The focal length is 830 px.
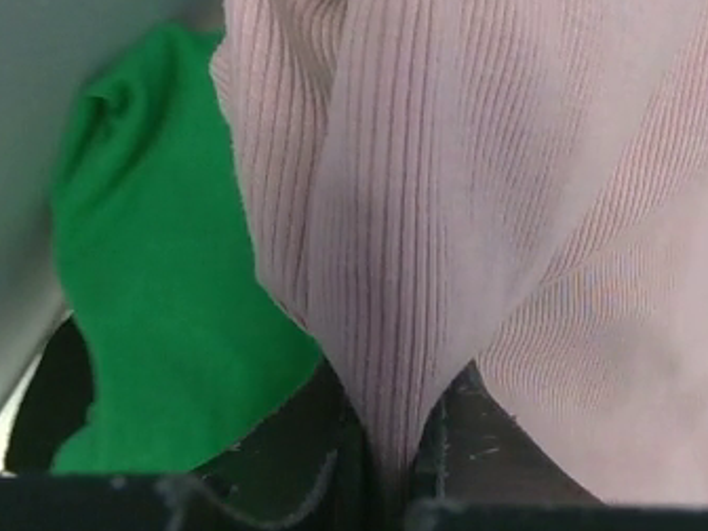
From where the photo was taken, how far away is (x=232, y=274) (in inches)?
9.33

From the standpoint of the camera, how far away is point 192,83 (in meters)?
0.249

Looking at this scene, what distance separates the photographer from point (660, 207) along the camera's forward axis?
0.156 metres

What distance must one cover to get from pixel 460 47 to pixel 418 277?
0.030 meters

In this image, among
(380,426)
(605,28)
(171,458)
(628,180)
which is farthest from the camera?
(171,458)

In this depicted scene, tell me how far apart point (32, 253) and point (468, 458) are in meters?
0.223

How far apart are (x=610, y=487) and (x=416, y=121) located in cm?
11.3

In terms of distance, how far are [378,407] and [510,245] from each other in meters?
0.036

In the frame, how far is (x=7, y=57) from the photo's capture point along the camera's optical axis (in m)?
0.191

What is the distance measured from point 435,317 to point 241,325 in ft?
0.441

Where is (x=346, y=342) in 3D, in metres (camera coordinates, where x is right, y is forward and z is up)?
(-0.001, 0.106, -0.010)

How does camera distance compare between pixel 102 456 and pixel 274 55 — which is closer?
pixel 274 55

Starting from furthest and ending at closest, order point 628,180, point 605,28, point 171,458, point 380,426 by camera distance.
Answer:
point 171,458
point 628,180
point 605,28
point 380,426

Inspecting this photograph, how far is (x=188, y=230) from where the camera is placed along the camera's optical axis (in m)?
0.239

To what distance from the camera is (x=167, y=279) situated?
0.775 feet

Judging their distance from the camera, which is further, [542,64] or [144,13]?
[144,13]

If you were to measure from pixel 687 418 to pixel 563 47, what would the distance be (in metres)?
0.108

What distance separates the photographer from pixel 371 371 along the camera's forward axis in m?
0.105

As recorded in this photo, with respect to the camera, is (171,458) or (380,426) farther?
(171,458)

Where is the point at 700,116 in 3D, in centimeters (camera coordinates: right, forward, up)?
(6.6, 15.0, 2.8)

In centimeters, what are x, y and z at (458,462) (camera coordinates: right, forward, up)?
(1.1, 8.4, -2.0)

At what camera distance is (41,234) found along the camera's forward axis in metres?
0.272

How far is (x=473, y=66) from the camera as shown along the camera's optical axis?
4.19 inches
